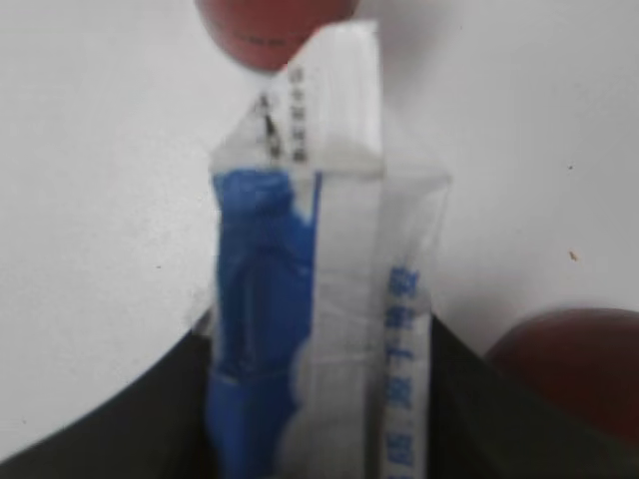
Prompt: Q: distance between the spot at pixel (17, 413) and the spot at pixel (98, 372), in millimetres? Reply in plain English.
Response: The Euclidean distance from the spot at pixel (17, 413) to the spot at pixel (98, 372) measures 25 mm.

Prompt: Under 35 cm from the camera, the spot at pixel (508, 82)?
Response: yep

